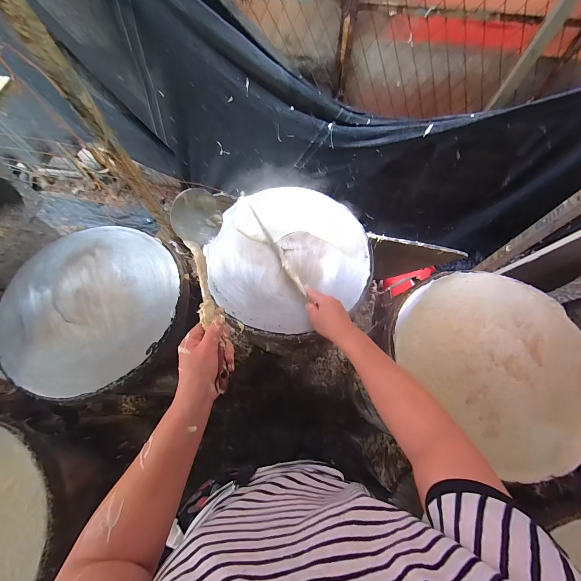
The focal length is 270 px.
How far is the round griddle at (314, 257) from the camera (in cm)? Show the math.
Edges: (206, 261), (371, 261)
Physical span ≈ 37.0 cm
Span in the image = 371 - 206 = 165 px
Depth = focal length × physical span / span in the image = 270 × 37.0 / 165 = 60.5 cm
